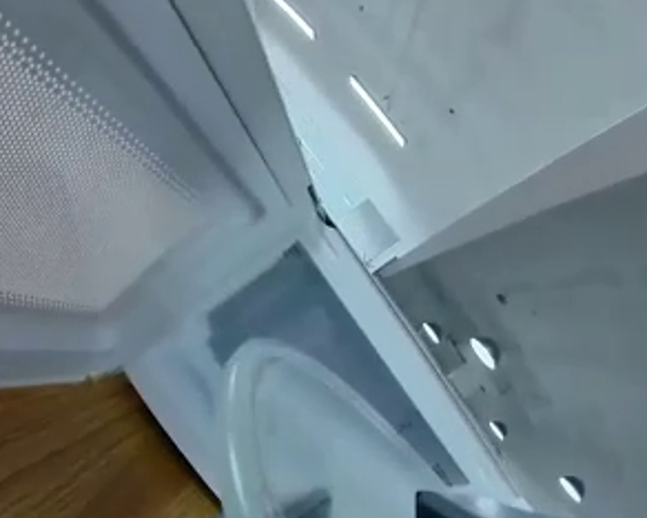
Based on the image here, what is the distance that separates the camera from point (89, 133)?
0.120m

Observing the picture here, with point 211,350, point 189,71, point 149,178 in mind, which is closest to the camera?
point 189,71

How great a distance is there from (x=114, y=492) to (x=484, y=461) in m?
0.311

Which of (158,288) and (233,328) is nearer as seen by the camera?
(158,288)

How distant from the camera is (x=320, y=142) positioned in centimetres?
506.4

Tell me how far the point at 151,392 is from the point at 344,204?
16.138 ft

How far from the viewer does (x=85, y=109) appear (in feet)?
0.363

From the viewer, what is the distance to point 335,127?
507.2 centimetres

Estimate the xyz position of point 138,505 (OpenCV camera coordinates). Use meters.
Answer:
(-0.151, 0.182, 0.200)

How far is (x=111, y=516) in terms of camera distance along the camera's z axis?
0.174 metres

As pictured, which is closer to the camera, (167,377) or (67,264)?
(67,264)

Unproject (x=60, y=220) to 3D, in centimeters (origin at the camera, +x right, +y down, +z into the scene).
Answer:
(-12.2, -2.3, 14.1)

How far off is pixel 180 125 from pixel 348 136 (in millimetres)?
5244

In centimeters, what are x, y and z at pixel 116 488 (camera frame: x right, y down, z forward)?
(-16.3, 16.3, 19.6)

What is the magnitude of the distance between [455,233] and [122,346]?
2536 mm

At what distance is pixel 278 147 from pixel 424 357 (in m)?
0.196

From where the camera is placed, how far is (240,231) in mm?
237

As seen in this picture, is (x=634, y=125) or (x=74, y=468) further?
(x=634, y=125)

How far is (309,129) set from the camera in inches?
199.60

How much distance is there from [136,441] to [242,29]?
1.004 feet

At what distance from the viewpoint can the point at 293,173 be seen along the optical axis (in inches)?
8.42

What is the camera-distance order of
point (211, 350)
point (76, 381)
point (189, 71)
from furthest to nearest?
point (211, 350), point (76, 381), point (189, 71)

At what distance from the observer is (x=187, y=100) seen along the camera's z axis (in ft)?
0.436
